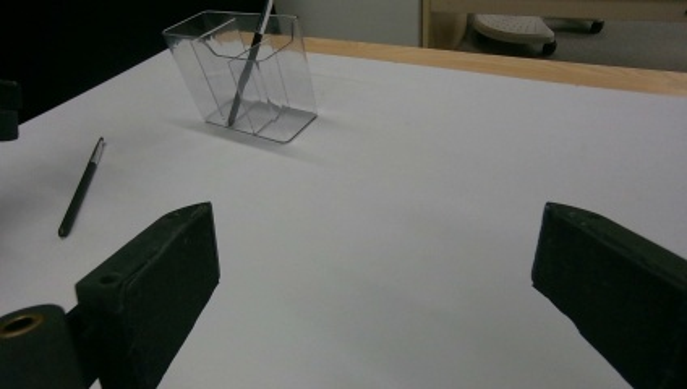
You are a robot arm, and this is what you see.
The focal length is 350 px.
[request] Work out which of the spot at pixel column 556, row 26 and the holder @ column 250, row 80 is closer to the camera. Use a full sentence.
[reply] Of the spot at pixel column 556, row 26 and the holder @ column 250, row 80, the camera is closer to the holder @ column 250, row 80.
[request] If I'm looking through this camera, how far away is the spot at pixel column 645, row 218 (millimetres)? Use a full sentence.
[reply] The spot at pixel column 645, row 218 has a depth from the camera of 231 mm.
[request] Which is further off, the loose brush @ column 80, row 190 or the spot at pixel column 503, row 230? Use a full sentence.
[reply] For the loose brush @ column 80, row 190 versus the spot at pixel column 503, row 230, the deeper object is the loose brush @ column 80, row 190.
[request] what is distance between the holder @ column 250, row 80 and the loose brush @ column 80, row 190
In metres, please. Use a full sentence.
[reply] A straight line from the holder @ column 250, row 80 to the loose brush @ column 80, row 190 would be 0.20 m long.
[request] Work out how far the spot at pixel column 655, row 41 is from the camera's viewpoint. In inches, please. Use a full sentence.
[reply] Relative to the camera, the spot at pixel column 655, row 41 sits at a depth of 63 in.
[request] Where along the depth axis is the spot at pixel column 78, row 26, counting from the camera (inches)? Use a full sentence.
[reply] In camera coordinates, the spot at pixel column 78, row 26 has a depth of 39 in.
